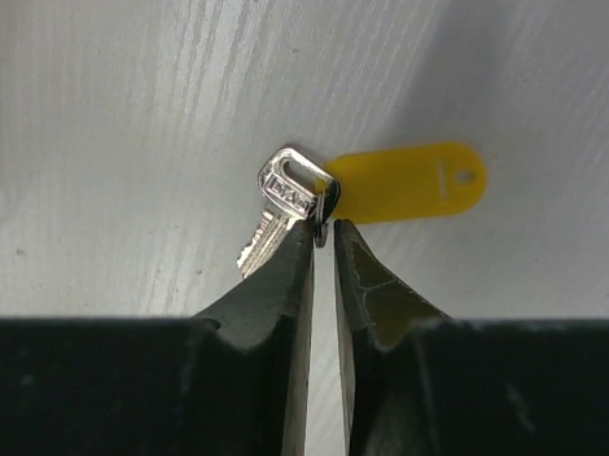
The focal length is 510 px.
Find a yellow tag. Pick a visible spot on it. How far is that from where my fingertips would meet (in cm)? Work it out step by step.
Where the fingertips would meet: at (324, 228), depth ~ 14.9 cm
Yellow tag: at (436, 179), depth ~ 14.3 cm
Ahead = object depth - fingertip depth = 14.3 - 14.9 = -0.6 cm
Right of the fingertips ~ 3.2 cm
Down from the fingertips ~ -1.5 cm
Straight-line distance = sqrt(ahead**2 + right**2 + down**2) = sqrt((-0.6)**2 + 3.2**2 + (-1.5)**2) = 3.6 cm
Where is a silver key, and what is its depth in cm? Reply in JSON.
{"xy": [292, 202], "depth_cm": 15.3}
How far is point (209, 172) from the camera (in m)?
0.15
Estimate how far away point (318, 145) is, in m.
0.14
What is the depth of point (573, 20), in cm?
11.9
